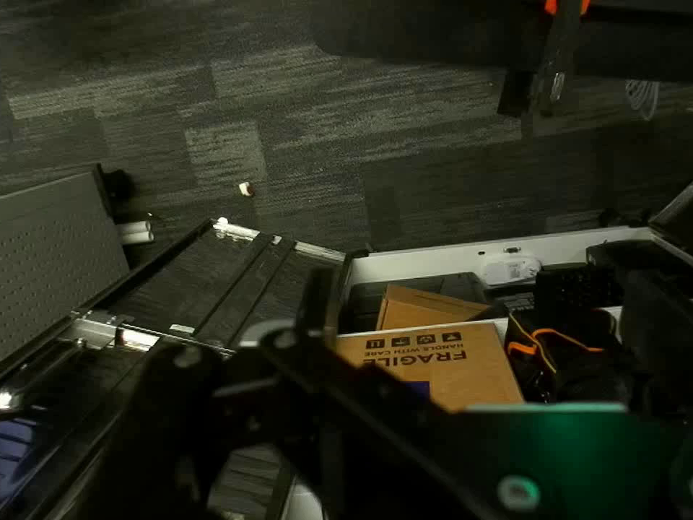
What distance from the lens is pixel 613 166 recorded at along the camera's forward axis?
1497 mm

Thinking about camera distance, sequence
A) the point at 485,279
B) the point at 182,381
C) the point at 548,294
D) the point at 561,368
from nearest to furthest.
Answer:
the point at 182,381 < the point at 561,368 < the point at 548,294 < the point at 485,279

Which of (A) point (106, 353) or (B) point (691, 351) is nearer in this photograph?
(B) point (691, 351)

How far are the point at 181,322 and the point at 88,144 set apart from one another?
96.7cm

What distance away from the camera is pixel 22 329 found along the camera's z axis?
3.930 feet

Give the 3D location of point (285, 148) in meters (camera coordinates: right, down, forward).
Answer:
(-0.179, -0.332, 1.596)

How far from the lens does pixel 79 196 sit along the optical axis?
1.454m

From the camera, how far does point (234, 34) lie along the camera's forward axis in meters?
1.517

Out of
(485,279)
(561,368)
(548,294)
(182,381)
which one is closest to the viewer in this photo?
(182,381)

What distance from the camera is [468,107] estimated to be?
150.0 cm

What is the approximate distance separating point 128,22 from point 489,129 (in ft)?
3.488

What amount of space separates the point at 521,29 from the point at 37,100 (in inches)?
64.48

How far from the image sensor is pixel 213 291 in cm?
111.6

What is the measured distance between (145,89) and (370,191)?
717 mm

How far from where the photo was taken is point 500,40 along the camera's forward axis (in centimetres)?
42.7

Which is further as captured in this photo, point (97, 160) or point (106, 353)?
point (97, 160)

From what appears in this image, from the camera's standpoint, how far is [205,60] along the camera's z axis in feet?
5.080

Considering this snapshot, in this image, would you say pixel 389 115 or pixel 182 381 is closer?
pixel 182 381

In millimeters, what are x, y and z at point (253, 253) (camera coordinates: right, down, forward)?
(-238, -16, 1386)

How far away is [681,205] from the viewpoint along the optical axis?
1.364 metres

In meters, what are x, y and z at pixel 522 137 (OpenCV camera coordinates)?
(0.513, -0.356, 1.505)

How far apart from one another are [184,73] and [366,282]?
799mm

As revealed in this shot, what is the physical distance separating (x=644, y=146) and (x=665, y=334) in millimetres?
1586
